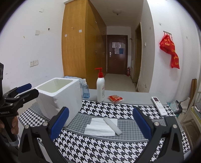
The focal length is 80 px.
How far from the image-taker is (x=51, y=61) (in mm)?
1204

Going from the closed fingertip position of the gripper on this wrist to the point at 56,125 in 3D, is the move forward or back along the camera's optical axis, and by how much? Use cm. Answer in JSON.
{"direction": "back", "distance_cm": 6.2}

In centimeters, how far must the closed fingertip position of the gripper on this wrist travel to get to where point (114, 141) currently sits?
19.2

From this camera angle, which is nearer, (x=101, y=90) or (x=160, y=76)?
(x=101, y=90)

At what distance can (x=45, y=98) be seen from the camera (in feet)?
0.734

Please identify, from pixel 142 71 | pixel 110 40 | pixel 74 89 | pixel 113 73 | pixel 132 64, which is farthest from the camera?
pixel 113 73

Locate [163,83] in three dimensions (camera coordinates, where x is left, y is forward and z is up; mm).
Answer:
(-1199, 1095, 30)

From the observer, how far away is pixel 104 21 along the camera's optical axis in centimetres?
250.7

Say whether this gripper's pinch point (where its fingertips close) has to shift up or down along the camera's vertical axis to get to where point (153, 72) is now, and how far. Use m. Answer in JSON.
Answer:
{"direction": "up", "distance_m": 0.267}

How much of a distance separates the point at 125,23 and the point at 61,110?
385.4cm

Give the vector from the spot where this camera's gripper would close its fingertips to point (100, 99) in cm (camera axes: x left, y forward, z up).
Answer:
(-0.1, 31.1, -4.7)

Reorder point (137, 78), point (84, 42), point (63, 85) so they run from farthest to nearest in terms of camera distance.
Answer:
point (137, 78), point (84, 42), point (63, 85)

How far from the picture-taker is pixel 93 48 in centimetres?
175.6

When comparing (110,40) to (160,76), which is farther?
(110,40)

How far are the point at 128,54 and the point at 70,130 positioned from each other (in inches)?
152.36

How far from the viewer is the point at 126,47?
10.725 ft

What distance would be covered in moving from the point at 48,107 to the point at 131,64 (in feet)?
11.948

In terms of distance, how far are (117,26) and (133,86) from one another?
304.7cm

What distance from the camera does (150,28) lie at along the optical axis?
3.061 ft

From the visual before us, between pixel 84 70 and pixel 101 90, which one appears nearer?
pixel 101 90

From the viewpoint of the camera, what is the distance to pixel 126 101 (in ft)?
1.470

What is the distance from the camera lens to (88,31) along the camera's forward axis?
1.335m

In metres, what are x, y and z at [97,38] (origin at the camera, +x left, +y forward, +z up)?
(0.098, 1.959, 1.397)

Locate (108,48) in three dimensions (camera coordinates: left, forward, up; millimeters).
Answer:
(-403, 3509, 1841)

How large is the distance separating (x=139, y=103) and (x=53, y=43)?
1673mm

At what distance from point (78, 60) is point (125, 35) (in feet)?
9.924

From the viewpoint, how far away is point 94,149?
188 millimetres
